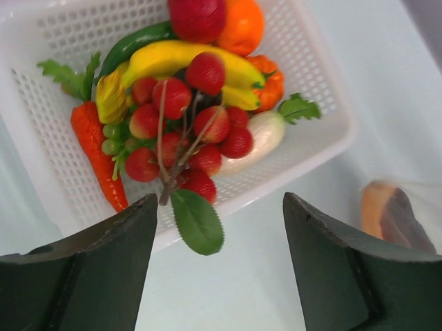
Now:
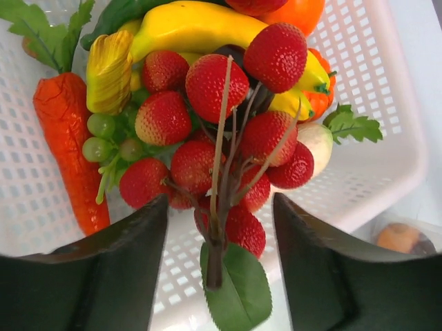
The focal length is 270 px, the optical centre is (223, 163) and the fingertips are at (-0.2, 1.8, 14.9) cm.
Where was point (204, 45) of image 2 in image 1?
[173, 69]
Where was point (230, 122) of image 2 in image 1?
[183, 117]
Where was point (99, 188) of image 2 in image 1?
[113, 170]
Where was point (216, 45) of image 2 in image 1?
[178, 68]
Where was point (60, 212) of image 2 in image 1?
[92, 188]
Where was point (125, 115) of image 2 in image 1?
[126, 122]
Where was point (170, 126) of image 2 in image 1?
[149, 125]
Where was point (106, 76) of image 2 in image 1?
[107, 100]
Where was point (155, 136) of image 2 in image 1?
[141, 133]
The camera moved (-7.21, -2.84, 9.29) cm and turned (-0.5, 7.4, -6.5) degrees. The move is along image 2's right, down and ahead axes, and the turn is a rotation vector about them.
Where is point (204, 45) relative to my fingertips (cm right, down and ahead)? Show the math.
Same point in image 1: (173, 69)
Lens distortion: small
Corrected for the turn = (173, 69) rotated by (0.5, -7.4, 6.5) degrees = (147, 56)
Shift in x = 147 − 204 = -57 px
Pixels from centre = 147 − 223 = -76 px
Depth = (focal length × move right − pixels from centre × move ahead) ÷ shift = (270 × (-7.21) − (-76) × 9.29) ÷ (-57) = (-1946.7 − (-706.04)) ÷ (-57) = -1240.66 ÷ (-57) = 21.8 cm
Right of the camera = (x − centre x) × depth ÷ focal length = (204 − 223) × 21.8 ÷ 270 = -1.5 cm
Down from the camera = (y − centre y) × depth ÷ focal length = (45 − 163) × 21.8 ÷ 270 = -9.5 cm
From the fingertips = (right, down, depth) − fingertips = (-1.5, -9.5, 21.8) − (-0.2, 1.8, 14.9) = (-1.3, -11.3, 6.9) cm
Between the fingers? no
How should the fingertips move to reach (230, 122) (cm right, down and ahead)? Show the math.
Same point in image 1: (183, 117)
Lens distortion: small
Corrected for the turn = (183, 117) rotated by (0.5, -7.4, 6.5) degrees = (152, 107)
Shift in x = 152 − 230 = -78 px
Pixels from centre = 152 − 223 = -71 px
Depth = (focal length × move right − pixels from centre × move ahead) ÷ shift = (270 × (-7.21) − (-71) × 9.29) ÷ (-78) = (-1946.7 − (-659.59)) ÷ (-78) = -1287.11 ÷ (-78) = 16.5 cm
Right of the camera = (x − centre x) × depth ÷ focal length = (230 − 223) × 16.5 ÷ 270 = 0.4 cm
Down from the camera = (y − centre y) × depth ÷ focal length = (122 − 163) × 16.5 ÷ 270 = -2.5 cm
From the fingertips = (right, down, depth) − fingertips = (0.4, -2.5, 16.5) − (-0.2, 1.8, 14.9) = (0.6, -4.3, 1.6) cm
Between the fingers? no
